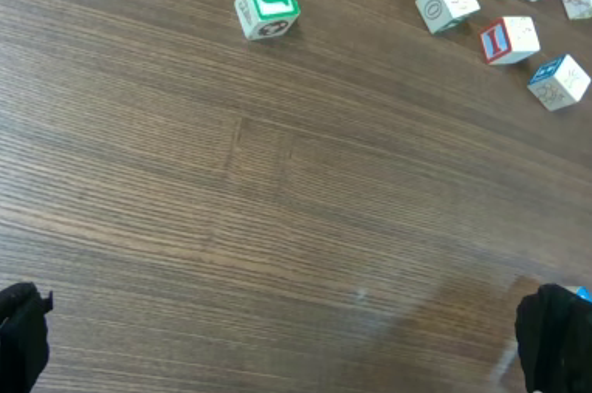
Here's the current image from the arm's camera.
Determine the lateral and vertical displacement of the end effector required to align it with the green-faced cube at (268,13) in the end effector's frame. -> 1.5 cm to the left / 0.0 cm up
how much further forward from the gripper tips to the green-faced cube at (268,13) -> 24.7 cm
